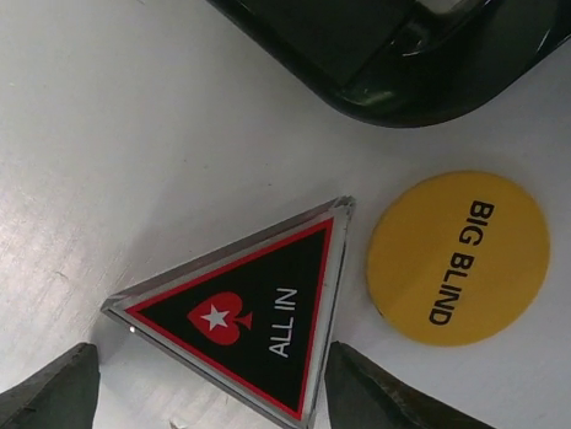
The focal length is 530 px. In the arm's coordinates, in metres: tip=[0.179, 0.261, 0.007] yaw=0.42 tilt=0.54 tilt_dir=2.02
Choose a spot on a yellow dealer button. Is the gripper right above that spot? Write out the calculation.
Yellow dealer button: at (457, 261)
Spot straight below the gripper: (212, 351)
Offset right in the picture ~ 0.066 m
Offset up in the picture ~ 0.027 m
Picture right, in the arm's axes = (cos(yaw), sin(yaw)) = (cos(0.42), sin(0.42)) = (0.913, 0.408)
Picture up, in the arm's axes = (-sin(yaw), cos(yaw)) = (-0.408, 0.913)
Move = offset right * picture right + offset up * picture up = 0.066 * (0.913, 0.408) + 0.027 * (-0.408, 0.913) = (0.049, 0.052) m
Goal = tip + move = (0.179, 0.261) + (0.049, 0.052) = (0.228, 0.313) m
Distance to move = sqrt(0.049**2 + 0.052**2) = 0.071 m
Lined up (within 0.02 m)? 0.071 >= 0.02, so no
